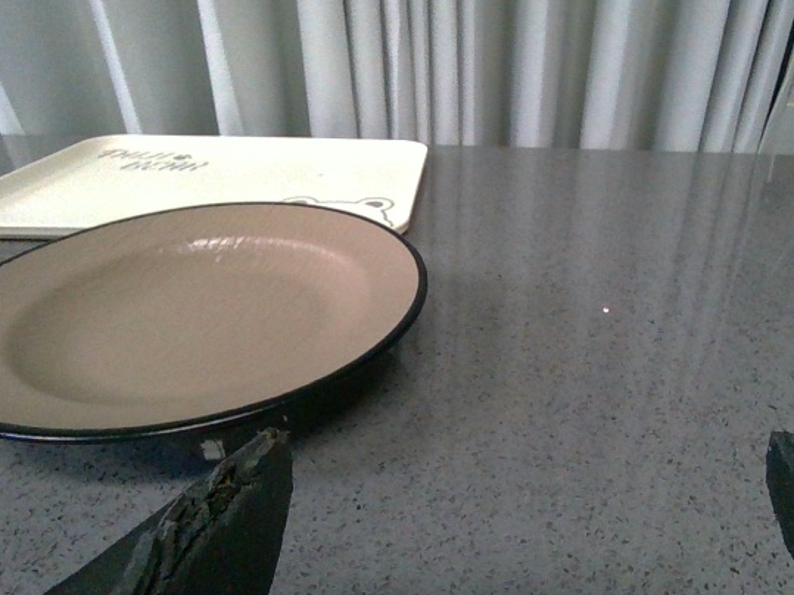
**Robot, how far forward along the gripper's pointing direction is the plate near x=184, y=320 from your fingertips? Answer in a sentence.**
Only counting the approach direction, the plate near x=184, y=320 is forward of the fingertip plane by 196 millimeters.

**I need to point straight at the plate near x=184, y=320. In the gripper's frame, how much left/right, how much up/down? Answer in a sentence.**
It's 162 millimeters to the left and 90 millimeters down in the gripper's frame.

